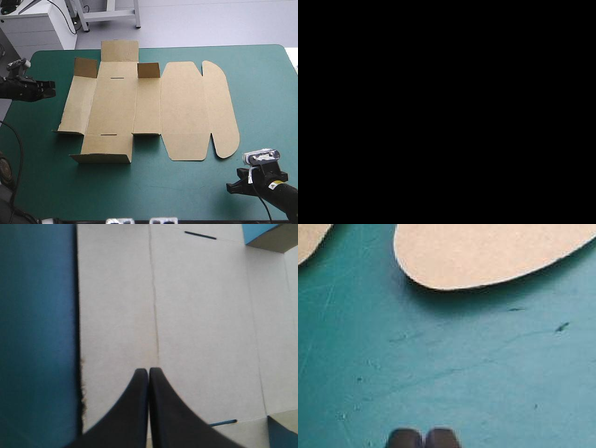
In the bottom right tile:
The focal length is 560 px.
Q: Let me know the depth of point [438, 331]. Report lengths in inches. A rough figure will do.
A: 9 in
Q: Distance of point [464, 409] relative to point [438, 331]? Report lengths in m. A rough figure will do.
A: 0.03 m
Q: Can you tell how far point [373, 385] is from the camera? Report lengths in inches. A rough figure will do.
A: 8 in
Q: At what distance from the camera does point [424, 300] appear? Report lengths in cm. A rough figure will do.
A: 22 cm
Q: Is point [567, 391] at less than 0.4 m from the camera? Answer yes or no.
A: Yes
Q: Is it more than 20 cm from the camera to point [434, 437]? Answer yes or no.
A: No
